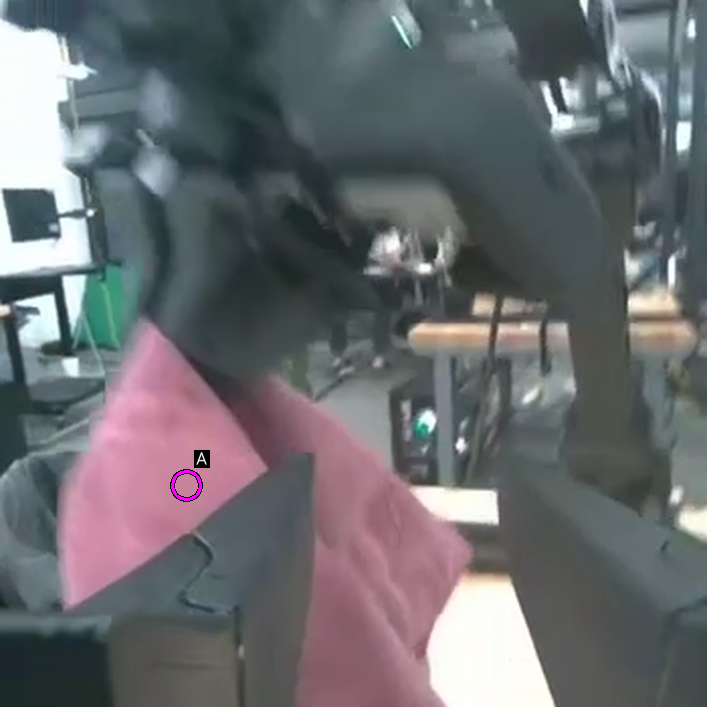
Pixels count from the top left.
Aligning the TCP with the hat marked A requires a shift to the left.
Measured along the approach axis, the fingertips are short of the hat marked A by 3.0 cm.
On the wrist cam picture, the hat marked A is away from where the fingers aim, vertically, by 1.8 cm down.
